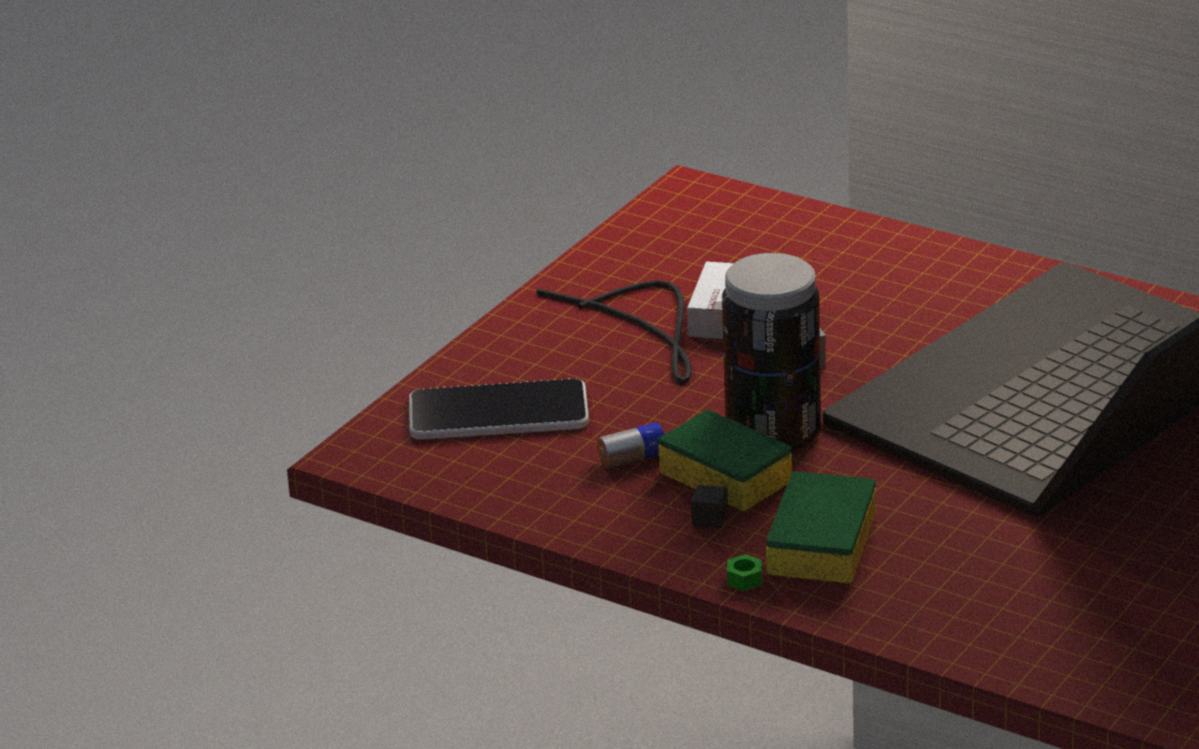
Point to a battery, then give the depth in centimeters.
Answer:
(629, 446), 273.3 centimeters

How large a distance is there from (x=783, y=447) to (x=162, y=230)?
98.50 inches

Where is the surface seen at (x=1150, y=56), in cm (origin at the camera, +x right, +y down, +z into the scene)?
(52.4, -30.2, 327.0)

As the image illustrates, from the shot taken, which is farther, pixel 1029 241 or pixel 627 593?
pixel 1029 241

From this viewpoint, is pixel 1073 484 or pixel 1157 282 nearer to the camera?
pixel 1073 484

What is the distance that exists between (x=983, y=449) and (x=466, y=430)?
1.368ft

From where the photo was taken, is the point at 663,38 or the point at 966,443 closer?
the point at 966,443

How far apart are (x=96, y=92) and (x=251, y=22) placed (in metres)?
0.332

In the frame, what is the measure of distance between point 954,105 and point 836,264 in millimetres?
464

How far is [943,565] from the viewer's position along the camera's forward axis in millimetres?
2604

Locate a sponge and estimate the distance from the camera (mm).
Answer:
(821, 527), 2599 mm

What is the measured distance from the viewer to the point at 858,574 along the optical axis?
102.33 inches

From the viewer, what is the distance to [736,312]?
2692 millimetres

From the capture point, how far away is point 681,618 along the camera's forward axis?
2.599 meters

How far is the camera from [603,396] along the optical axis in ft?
9.315

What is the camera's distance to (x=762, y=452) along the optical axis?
269.1cm

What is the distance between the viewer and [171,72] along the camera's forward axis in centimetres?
552.0

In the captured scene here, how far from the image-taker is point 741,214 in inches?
122.09

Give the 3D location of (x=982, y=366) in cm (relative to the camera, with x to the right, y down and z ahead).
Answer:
(31.5, -0.7, 283.0)
